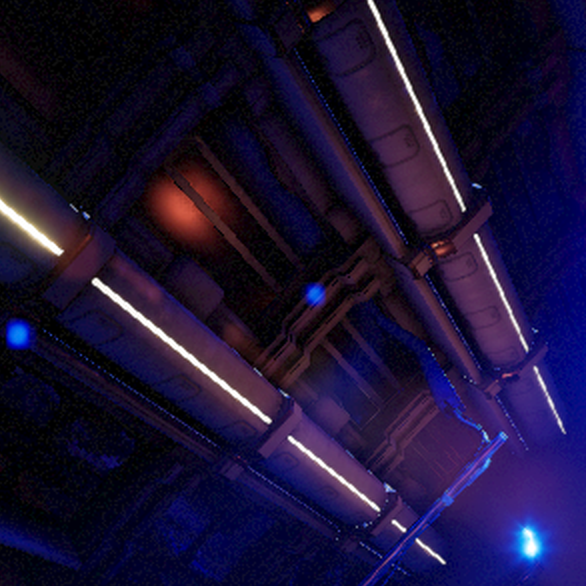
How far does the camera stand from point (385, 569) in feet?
19.6

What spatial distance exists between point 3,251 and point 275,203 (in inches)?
188

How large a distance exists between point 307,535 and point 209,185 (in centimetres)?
886

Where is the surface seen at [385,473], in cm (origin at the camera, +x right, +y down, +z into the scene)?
(197, 413, 1504)

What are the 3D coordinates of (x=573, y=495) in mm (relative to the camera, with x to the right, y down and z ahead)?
(6929, 5191, 17605)

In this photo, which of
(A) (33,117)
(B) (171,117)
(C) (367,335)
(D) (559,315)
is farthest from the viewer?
(D) (559,315)

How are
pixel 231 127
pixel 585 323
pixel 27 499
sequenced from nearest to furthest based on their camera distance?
pixel 231 127
pixel 27 499
pixel 585 323

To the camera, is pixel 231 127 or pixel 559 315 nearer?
pixel 231 127

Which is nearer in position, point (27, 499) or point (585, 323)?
point (27, 499)

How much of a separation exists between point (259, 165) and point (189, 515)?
278 inches

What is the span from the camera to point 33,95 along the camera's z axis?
7158mm

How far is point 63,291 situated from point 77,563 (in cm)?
466

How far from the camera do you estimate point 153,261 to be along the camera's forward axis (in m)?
8.96

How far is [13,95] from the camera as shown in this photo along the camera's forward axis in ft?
22.6

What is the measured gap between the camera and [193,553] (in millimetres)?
12948

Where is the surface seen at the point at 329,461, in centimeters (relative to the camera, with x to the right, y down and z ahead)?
(58, 316, 1215)

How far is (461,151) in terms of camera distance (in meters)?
11.5

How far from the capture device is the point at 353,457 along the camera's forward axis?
13.3 meters

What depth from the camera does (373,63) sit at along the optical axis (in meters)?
8.48

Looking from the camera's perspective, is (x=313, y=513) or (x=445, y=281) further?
(x=313, y=513)

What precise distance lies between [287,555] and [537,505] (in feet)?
23.7

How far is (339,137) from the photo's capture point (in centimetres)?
911

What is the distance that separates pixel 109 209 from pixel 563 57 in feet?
28.5
